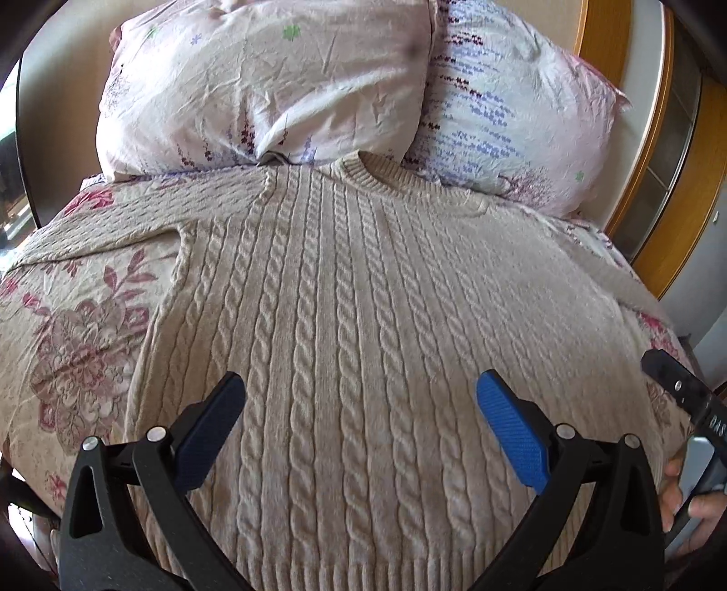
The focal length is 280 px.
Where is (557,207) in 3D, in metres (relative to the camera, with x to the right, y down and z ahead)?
(0.377, -0.174, 0.423)

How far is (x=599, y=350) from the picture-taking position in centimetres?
20.4

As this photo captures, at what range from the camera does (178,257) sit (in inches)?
7.45

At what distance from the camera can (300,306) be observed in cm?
18.4

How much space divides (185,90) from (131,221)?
0.181 meters

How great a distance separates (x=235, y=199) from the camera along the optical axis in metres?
0.274

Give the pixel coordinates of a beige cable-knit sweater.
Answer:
(363, 296)

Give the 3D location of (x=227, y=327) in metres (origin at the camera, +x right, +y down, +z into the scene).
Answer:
(-0.084, 0.019, 0.160)

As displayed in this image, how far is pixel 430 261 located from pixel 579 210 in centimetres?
61.4

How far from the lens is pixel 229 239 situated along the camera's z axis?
0.219m

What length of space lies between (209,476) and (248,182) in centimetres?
31.4

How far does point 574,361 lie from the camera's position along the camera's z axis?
0.190 metres

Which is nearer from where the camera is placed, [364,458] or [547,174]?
[364,458]

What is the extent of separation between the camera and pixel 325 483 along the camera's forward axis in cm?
11.0

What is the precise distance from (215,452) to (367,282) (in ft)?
0.530

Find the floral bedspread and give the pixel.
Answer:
[77, 345]

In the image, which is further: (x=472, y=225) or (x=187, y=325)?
(x=472, y=225)

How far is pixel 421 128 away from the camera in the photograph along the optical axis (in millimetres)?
372

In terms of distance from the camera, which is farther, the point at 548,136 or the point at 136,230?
the point at 548,136
